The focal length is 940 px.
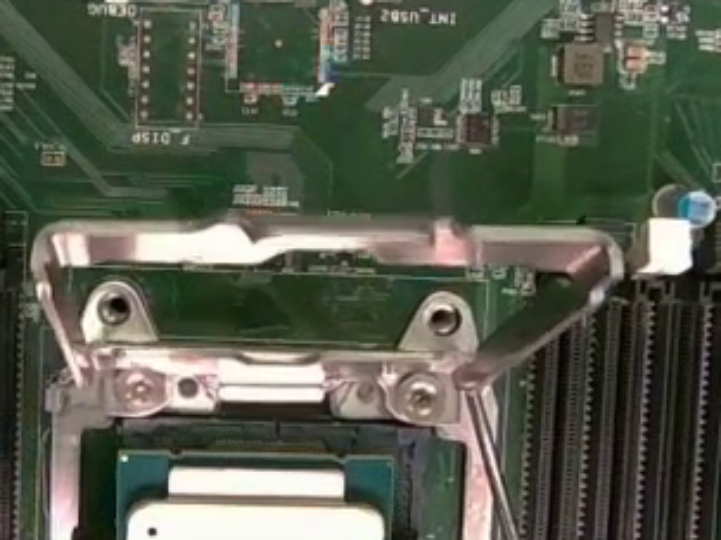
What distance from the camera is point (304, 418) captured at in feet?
0.53

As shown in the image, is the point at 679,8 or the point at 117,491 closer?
the point at 117,491

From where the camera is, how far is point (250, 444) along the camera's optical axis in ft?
0.52

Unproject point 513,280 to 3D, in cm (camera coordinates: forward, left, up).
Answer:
(16.9, -2.6, -0.2)

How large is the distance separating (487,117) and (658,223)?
33 millimetres

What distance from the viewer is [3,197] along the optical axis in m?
0.15

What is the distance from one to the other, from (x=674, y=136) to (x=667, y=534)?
0.226 ft

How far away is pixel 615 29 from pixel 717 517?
0.09 metres

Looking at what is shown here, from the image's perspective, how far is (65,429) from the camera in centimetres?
15.5

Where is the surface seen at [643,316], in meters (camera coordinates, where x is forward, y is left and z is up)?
(0.168, -0.047, -0.008)

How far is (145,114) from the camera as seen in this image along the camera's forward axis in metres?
0.16

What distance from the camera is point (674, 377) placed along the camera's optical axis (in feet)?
0.56

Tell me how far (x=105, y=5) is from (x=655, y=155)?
0.322 ft

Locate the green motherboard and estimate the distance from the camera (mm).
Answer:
(231, 22), 158 mm

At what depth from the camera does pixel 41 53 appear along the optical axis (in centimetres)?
15.3

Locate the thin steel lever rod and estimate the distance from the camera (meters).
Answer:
[501,496], 0.168 meters

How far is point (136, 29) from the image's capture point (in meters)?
0.15

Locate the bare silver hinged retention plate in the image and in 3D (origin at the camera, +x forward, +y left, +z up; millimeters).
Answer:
(326, 271), at (163, 6, 0)
